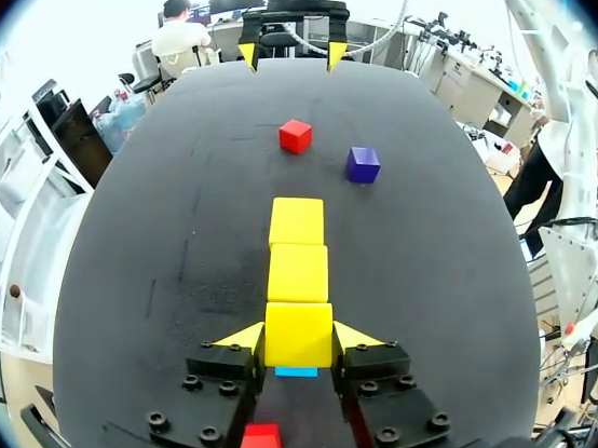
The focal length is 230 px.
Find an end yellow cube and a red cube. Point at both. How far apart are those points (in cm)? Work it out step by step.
End yellow cube: at (298, 217), depth ≈ 13.1 cm
Red cube: at (295, 134), depth ≈ 25.8 cm
Offset across the image ≈ 11.6 cm
Depth offset = 25.8 - 13.1 = 12.7 cm
Distance = √(offset across the image² + depth offset²) = √(11.6² + 12.7²) = 17.2 cm
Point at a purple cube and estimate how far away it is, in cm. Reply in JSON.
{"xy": [363, 161], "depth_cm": 23.8}
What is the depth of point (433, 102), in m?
0.400
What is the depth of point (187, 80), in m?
0.434
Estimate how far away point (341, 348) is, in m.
0.081
